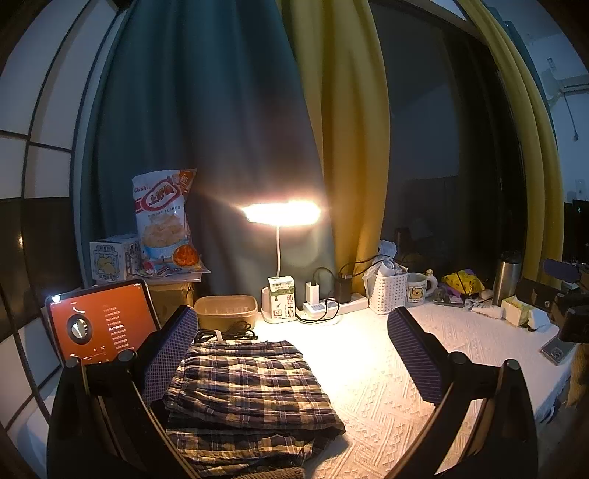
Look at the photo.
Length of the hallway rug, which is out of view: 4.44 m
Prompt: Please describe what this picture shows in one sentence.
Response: The picture shows a cluttered white table beside blue and yellow curtains, with a lit lamp, folded plaid fabric, a snack bag, a tablet-like screen, a mug and other household items, and dark gripper parts in the foreground.

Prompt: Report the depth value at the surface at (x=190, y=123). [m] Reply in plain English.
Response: 0.509 m from the camera.

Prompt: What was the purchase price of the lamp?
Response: The photo cannot show that.

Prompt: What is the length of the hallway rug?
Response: The hallway rug is 4.44 m long.

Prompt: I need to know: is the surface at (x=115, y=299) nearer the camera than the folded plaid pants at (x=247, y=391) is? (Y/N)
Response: N.

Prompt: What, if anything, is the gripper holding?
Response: The gripper does not appear to be holding anything.

